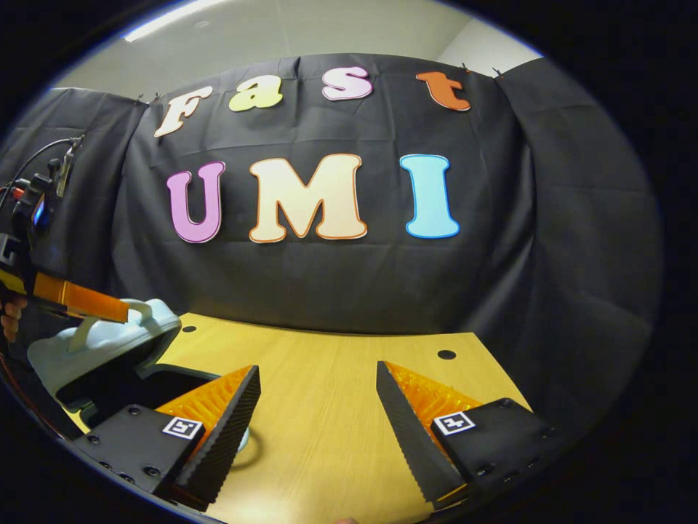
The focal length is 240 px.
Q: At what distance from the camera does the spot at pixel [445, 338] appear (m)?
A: 0.695 m
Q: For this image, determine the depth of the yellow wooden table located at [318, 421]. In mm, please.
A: 338 mm
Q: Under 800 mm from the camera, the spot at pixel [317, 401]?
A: Yes
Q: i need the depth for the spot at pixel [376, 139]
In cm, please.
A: 66.0 cm
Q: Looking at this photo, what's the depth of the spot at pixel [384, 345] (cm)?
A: 66.2 cm
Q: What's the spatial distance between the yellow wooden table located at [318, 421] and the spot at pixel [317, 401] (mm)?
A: 64 mm
